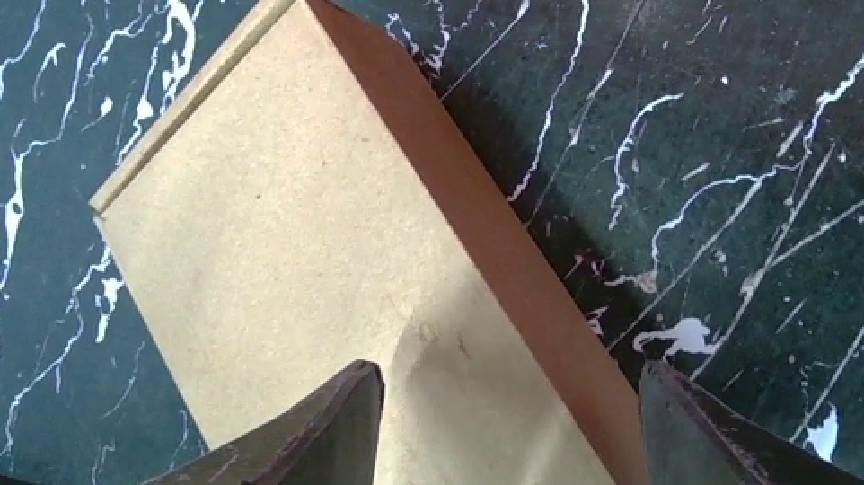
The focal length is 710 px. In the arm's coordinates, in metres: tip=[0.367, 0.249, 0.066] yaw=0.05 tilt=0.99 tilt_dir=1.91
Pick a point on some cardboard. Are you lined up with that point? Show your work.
Cardboard: at (304, 221)
Going straight down, the gripper lands at: (514, 382)
Error right in the image ≈ -0.055 m
Error up in the image ≈ 0.038 m
Image right, in the arm's axes = (cos(yaw), sin(yaw)) = (cos(0.05), sin(0.05)) = (0.999, 0.050)
Image up, in the arm's axes = (-sin(yaw), cos(yaw)) = (-0.050, 0.999)
Move = error right × image right + error up × image up = -0.055 × (0.999, 0.050) + 0.038 × (-0.050, 0.999) = (-0.057, 0.035) m
Goal = tip + move = (0.367, 0.249) + (-0.057, 0.035) = (0.310, 0.284) m
Length of the move = √((-0.057)² + 0.035²) = 0.067 m
Lined up (within 0.02 m)? 0.067 ≥ 0.02, so no
